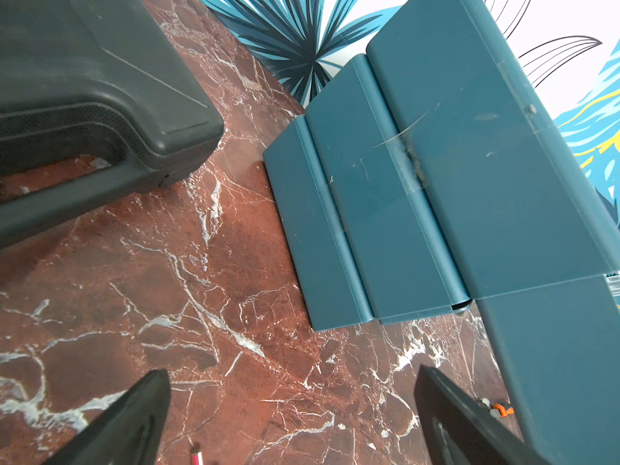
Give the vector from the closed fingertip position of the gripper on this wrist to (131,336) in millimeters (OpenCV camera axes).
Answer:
(-111, 14, 68)

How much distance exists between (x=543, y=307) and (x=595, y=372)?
0.115 feet

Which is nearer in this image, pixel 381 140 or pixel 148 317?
pixel 148 317

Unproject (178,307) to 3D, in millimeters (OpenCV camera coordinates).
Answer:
(-100, 53, 191)

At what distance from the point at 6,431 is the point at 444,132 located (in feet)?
0.954

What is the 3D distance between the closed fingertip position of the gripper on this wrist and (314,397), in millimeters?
184

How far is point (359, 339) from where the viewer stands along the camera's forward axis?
330 mm

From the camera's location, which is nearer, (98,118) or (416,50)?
(98,118)

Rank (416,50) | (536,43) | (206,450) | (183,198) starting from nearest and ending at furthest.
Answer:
1. (206,450)
2. (416,50)
3. (183,198)
4. (536,43)

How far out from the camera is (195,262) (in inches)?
8.37

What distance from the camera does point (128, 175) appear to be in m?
0.158

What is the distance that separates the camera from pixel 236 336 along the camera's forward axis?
21.6 centimetres

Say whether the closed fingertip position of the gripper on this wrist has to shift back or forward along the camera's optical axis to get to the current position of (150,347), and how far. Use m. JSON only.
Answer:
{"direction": "forward", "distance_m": 0.074}

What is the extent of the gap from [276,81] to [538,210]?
0.380 metres

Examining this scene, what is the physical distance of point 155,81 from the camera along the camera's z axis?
0.169 metres

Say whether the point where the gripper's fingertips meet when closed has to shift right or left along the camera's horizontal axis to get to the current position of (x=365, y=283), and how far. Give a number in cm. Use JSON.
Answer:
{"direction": "right", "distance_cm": 5.3}

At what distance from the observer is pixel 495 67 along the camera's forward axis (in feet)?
0.538

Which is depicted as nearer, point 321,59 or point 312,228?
point 312,228

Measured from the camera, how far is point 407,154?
0.202m

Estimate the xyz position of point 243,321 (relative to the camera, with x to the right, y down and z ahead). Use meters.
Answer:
(-0.059, 0.073, 0.225)

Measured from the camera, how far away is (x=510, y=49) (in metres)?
0.165

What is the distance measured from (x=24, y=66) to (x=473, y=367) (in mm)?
724

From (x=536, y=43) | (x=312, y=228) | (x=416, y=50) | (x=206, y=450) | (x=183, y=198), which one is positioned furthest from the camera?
(x=536, y=43)

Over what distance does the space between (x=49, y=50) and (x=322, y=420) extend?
321mm

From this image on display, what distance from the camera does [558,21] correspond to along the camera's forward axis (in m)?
0.368

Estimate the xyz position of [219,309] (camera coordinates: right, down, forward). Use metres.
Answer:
(-0.076, 0.060, 0.213)

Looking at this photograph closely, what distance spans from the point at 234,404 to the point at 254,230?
0.145 meters
